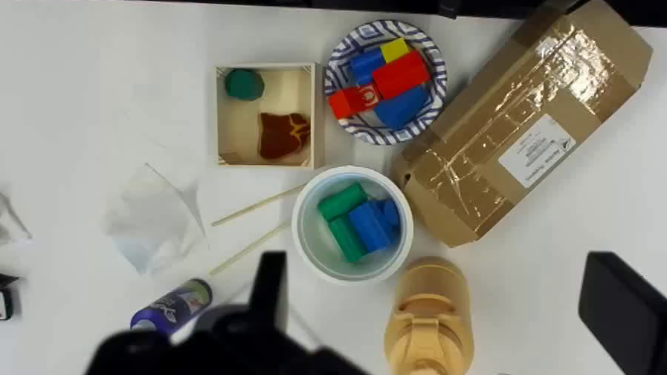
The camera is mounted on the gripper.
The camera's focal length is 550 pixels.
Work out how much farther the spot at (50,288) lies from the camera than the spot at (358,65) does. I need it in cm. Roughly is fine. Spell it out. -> Sixteen centimetres
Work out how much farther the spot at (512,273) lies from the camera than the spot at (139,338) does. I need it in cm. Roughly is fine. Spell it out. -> Sixty-two centimetres
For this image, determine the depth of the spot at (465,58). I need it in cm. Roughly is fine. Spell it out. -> Seventy centimetres
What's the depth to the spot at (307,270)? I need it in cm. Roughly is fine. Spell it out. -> Seventy-seven centimetres
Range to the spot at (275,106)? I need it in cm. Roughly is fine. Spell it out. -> Seventy-five centimetres
